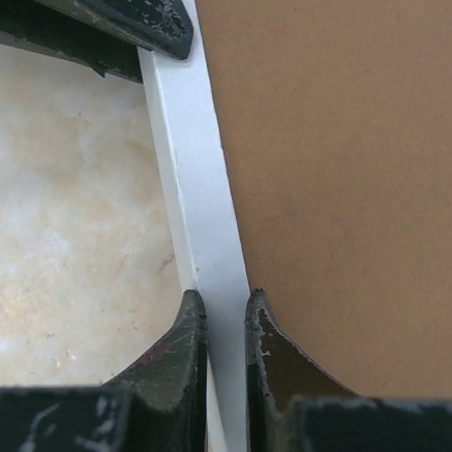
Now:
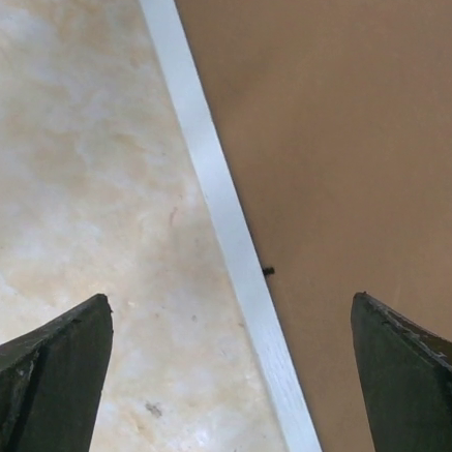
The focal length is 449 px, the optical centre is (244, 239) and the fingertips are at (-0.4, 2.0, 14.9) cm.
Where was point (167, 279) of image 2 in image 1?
[129, 338]
